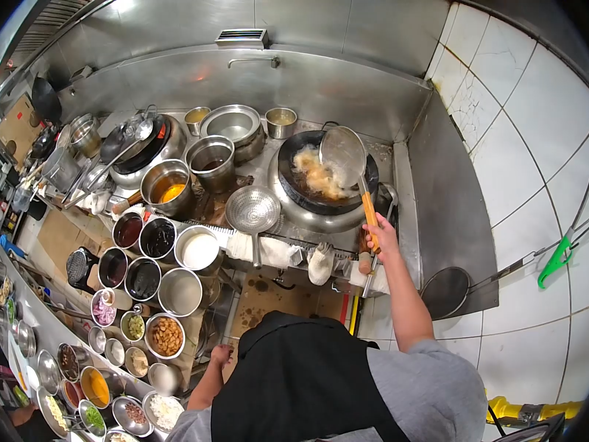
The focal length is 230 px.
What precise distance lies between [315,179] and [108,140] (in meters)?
1.144

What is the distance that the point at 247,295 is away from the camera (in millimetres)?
1414

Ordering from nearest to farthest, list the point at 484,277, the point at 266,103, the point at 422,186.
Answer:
the point at 484,277
the point at 422,186
the point at 266,103

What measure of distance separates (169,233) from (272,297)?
0.840m

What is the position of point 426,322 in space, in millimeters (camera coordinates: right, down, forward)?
(314, 235, 427)

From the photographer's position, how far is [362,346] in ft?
1.075

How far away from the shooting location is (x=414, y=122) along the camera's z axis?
1045 mm

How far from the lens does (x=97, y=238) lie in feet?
4.677

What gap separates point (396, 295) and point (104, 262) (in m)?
1.034

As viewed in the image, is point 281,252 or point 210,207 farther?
point 210,207

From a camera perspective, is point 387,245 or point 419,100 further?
point 419,100

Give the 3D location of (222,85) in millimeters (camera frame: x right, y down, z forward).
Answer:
(-423, -819, 1131)

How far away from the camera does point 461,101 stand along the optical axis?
2.026 feet

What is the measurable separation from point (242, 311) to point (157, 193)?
0.900 metres

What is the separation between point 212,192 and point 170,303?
0.550m

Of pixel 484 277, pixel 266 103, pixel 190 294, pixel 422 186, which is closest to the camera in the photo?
pixel 484 277

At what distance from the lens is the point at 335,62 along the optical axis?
896 mm

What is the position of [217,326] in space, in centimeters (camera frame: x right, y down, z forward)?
(-46.0, 63.5, 119.9)

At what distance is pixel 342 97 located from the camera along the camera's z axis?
43.20 inches

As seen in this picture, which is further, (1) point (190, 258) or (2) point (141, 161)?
(2) point (141, 161)

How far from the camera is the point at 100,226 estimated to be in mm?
1502

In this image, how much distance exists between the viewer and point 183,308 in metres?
0.699

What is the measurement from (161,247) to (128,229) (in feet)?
0.699
